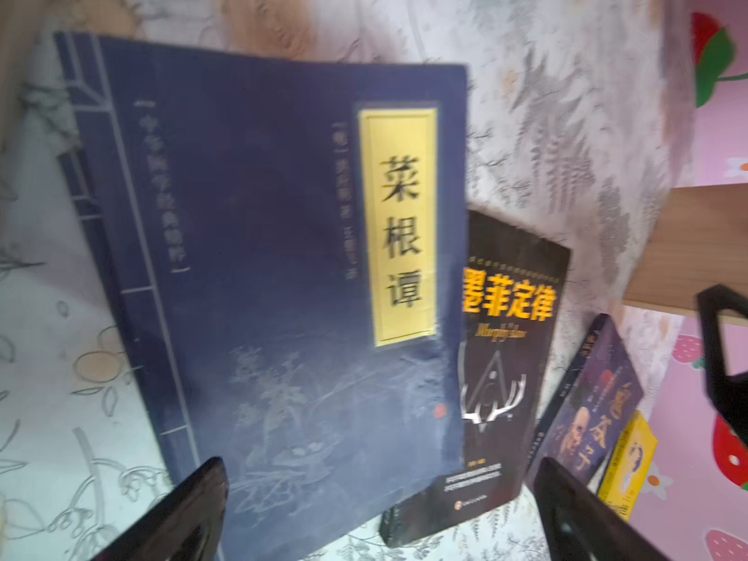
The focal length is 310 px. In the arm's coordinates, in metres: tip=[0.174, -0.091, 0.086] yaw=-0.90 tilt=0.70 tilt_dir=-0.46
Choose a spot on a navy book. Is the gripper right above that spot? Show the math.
Navy book: at (263, 267)
Spot straight below the gripper: (302, 400)
Offset right in the picture ≈ -0.013 m
Offset up in the picture ≈ 0.055 m
Picture right, in the arm's axes = (cos(yaw), sin(yaw)) = (cos(-0.90), sin(-0.90)) = (0.622, -0.783)
Picture up, in the arm's axes = (-sin(yaw), cos(yaw)) = (0.783, 0.622)
Move = offset right × picture right + offset up × picture up = -0.013 × (0.622, -0.783) + 0.055 × (0.783, 0.622) = (0.035, 0.044) m
Goal = tip + move = (0.174, -0.091) + (0.035, 0.044) = (0.209, -0.047) m
Distance to move = √(0.035² + 0.044²) = 0.056 m
Lined up (within 0.02 m)? 0.056 ≥ 0.02, so no
